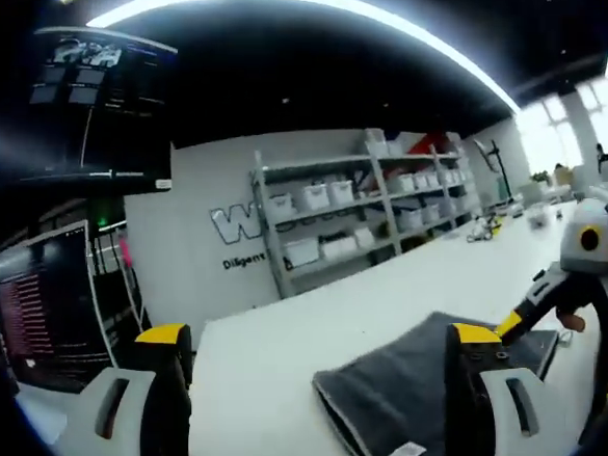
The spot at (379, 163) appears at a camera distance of 3007 millimetres.
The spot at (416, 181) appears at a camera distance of 3039 millimetres.
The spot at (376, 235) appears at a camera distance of 3285 millimetres.
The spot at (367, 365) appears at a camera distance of 350 millimetres.
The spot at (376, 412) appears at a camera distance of 219 millimetres.
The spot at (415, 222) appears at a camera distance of 3025 millimetres.
